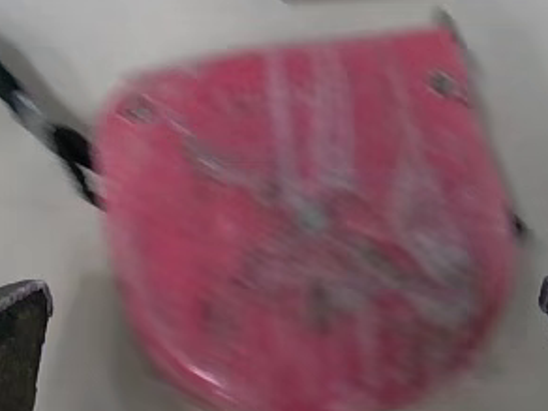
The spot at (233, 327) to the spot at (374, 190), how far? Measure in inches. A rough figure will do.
1 inch
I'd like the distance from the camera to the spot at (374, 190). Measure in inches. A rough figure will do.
4 inches
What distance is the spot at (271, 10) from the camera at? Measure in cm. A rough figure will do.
14 centimeters
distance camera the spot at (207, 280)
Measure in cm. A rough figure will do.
10 centimeters
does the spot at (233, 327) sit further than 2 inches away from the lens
yes
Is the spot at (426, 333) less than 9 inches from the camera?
yes
